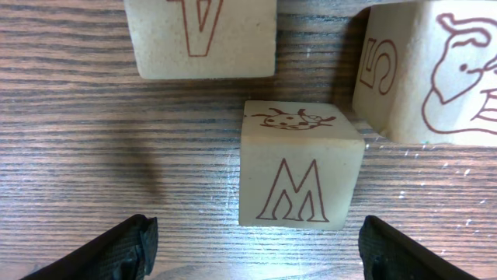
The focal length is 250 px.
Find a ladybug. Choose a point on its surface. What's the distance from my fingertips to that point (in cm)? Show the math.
Where the fingertips would meet: at (247, 230), depth ≈ 9.5 cm
Ladybug: at (290, 120), depth ≈ 7.2 cm
Ahead = object depth − fingertip depth = 7.2 − 9.5 = -2.3 cm
Right of the fingertips ≈ 1.3 cm
Down from the fingertips ≈ -3.9 cm
Total distance = √(ahead² + right² + down²) = √((-2.3)² + 1.3² + (-3.9)²) = 4.7 cm
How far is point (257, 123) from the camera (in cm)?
6.9
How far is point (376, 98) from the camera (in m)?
0.066
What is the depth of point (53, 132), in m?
0.096
